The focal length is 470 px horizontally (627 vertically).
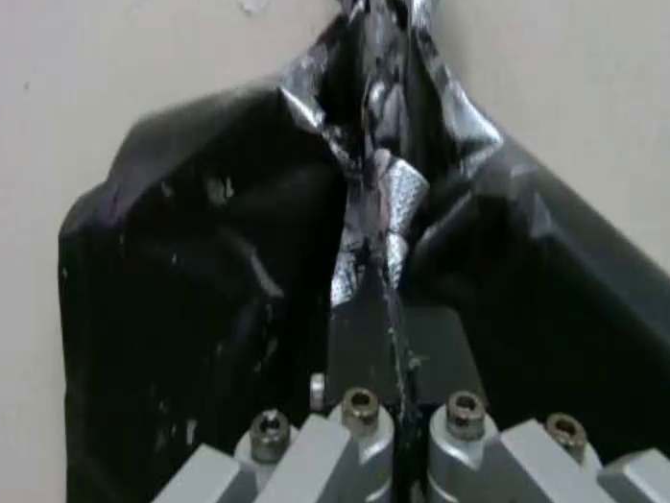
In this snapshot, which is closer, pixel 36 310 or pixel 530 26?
pixel 530 26

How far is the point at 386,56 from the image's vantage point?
14.3 centimetres

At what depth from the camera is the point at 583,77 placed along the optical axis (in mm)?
178

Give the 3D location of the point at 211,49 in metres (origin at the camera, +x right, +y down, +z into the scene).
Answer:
(-0.056, -0.069, 0.216)

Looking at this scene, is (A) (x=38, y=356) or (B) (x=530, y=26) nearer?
(B) (x=530, y=26)

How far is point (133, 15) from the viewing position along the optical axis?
0.736ft

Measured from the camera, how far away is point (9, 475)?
0.273m

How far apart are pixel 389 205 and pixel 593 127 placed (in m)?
0.100

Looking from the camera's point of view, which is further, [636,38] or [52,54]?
[52,54]

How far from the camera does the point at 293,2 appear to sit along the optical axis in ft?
0.670

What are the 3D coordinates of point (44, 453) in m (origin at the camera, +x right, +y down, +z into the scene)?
(-0.164, 0.086, 0.266)

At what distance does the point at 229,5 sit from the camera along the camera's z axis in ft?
0.694

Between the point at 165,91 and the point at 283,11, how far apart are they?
0.211ft

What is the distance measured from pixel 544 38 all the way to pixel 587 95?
24mm

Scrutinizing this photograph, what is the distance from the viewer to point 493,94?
0.616 feet

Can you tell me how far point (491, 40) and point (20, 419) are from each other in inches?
11.36

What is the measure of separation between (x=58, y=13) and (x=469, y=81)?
199mm

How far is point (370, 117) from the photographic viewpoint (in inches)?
5.53

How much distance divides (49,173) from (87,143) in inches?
1.05

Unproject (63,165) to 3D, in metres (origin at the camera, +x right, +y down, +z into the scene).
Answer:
(-0.138, -0.033, 0.242)

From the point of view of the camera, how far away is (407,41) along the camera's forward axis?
0.477 ft
